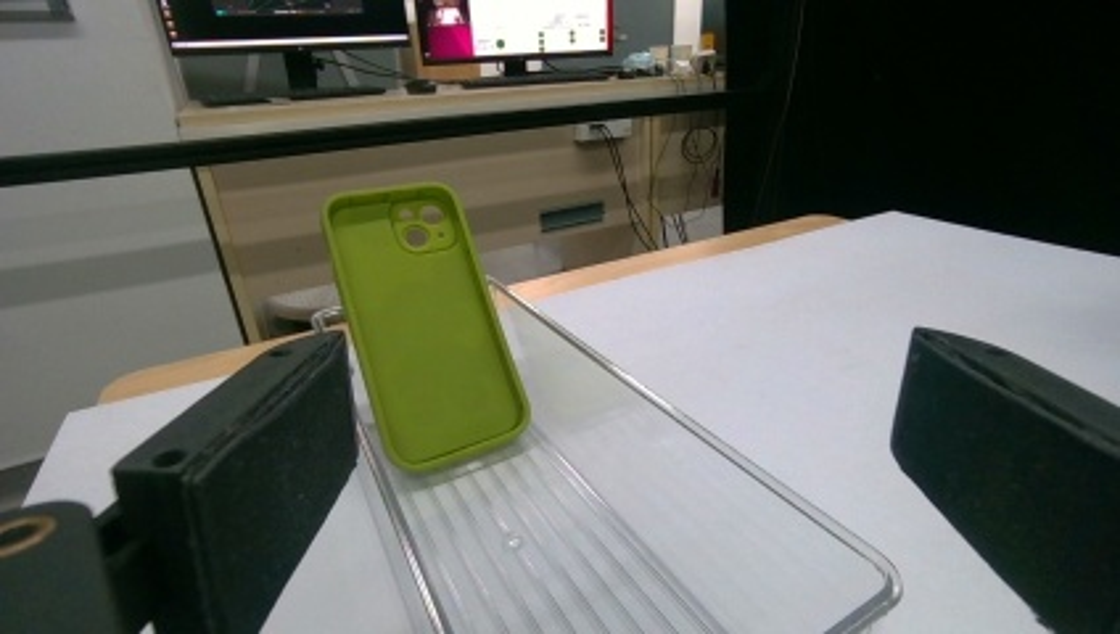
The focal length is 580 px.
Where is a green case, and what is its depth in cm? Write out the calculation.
Location: (450, 402)
Edges: (384, 192), (465, 457)
Size in the image = √((465 − 384)² + (457 − 192)²) = 277 px
Real size ≈ 15.4 cm
Distance from the camera = focal length × real size / size in the image = 580 × 15.4 / 277 = 32.2 cm
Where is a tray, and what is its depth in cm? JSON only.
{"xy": [611, 527], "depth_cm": 24.8}
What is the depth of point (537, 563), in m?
0.231
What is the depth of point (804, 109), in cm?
141.0
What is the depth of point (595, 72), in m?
1.845
